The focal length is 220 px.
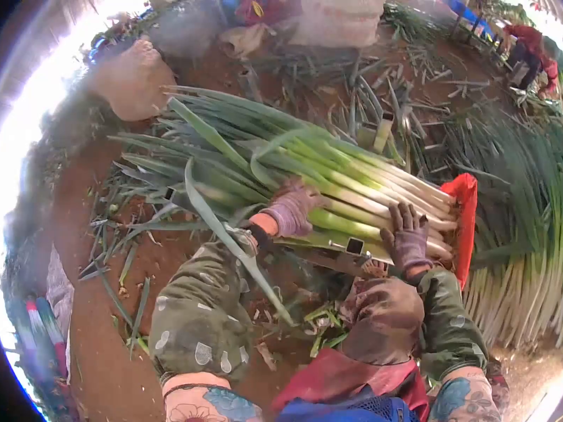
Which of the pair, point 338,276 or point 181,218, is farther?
point 181,218

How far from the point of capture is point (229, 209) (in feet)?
1.536

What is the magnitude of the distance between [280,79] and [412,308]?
1.186m

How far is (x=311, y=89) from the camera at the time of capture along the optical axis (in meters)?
0.979

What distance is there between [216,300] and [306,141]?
15.85 inches

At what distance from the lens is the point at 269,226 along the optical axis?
0.368 metres

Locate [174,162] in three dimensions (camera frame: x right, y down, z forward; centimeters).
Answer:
(-28.1, -12.5, 50.4)

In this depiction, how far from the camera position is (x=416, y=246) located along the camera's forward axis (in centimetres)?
40.0

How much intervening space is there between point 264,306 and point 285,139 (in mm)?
571

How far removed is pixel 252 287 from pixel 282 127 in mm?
560

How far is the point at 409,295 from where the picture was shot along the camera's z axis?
0.920 feet

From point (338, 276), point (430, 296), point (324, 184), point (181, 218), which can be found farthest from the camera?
point (181, 218)

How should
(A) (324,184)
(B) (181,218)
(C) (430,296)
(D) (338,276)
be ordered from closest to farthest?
(C) (430,296) < (A) (324,184) < (D) (338,276) < (B) (181,218)

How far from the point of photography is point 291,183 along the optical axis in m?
0.452

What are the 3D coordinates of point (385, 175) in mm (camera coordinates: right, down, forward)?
(257, -91, 490)

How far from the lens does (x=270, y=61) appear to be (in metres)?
1.089

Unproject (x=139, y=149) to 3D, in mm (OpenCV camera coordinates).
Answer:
(-451, -193, 555)

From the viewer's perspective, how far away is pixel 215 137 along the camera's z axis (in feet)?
1.580

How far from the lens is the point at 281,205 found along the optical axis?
0.410m

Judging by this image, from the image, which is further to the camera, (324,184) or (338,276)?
(338,276)

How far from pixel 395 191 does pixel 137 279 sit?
120.3cm

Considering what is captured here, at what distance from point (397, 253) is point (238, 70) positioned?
4.280 ft

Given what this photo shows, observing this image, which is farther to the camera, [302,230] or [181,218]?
[181,218]
